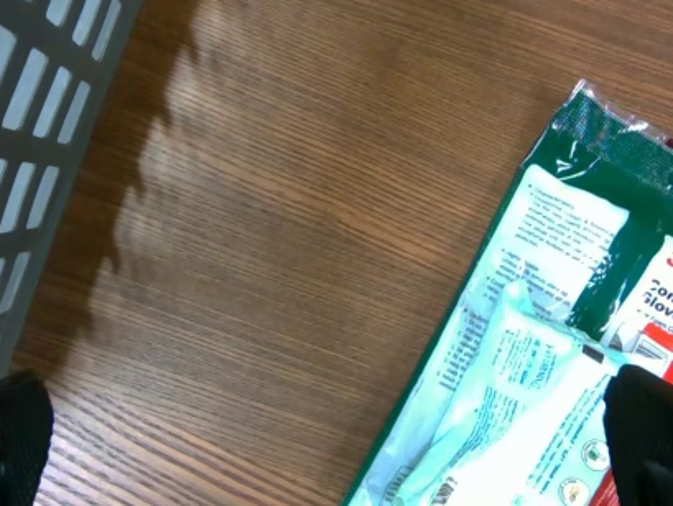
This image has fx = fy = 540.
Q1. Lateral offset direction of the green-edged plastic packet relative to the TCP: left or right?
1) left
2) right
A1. 2)

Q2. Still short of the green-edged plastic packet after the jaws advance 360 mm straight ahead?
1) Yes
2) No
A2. 2)

